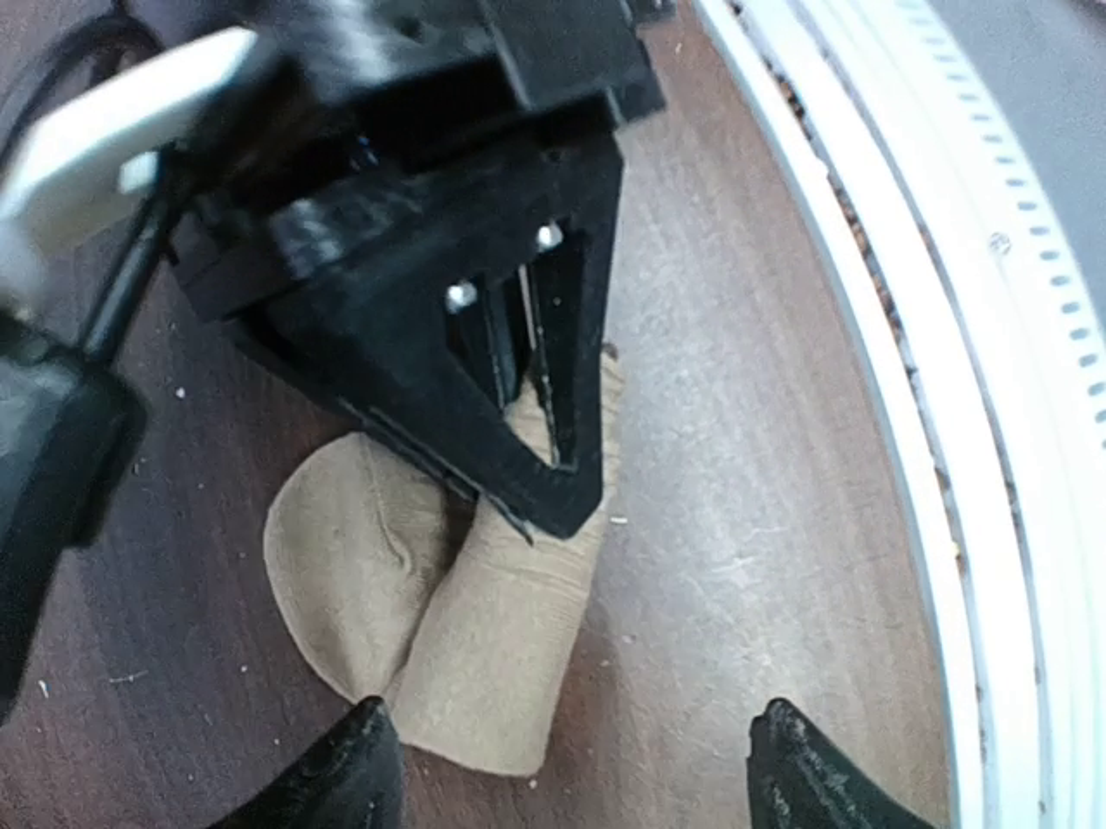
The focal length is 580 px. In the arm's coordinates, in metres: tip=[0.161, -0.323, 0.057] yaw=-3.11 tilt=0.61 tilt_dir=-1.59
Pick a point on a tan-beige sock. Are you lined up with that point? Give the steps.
Tan-beige sock: pixel (474, 695)
Going straight down, the gripper lands at: (569, 692)
Offset right in the picture ≈ -0.021 m
Offset up in the picture ≈ 0.002 m
Picture right, in the arm's axes = (cos(yaw), sin(yaw)) = (cos(-3.11), sin(-3.11)) = (-1.000, -0.032)
Picture up, in the arm's axes = (-sin(yaw), cos(yaw)) = (0.032, -1.000)
Move = offset right * picture right + offset up * picture up = -0.021 * (-1.000, -0.032) + 0.002 * (0.032, -1.000) = (0.021, -0.001) m
Goal = tip + move = (0.161, -0.323) + (0.021, -0.001) = (0.182, -0.324) m
Distance to move = sqrt(0.021^2 + (-0.001)^2) = 0.021 m
Lined up (within 0.02 m)? 0.021 >= 0.02, so no
